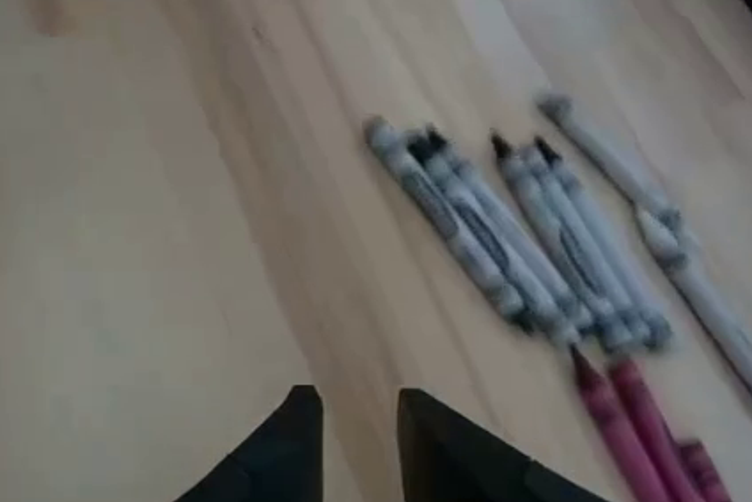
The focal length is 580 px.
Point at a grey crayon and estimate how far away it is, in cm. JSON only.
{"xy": [382, 135], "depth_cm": 20.3}
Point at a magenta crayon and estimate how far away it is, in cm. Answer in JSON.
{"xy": [630, 385], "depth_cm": 19.1}
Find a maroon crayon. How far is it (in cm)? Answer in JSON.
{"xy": [602, 405], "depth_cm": 18.7}
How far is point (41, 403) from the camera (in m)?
0.158
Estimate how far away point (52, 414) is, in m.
0.158
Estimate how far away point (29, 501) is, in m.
0.150
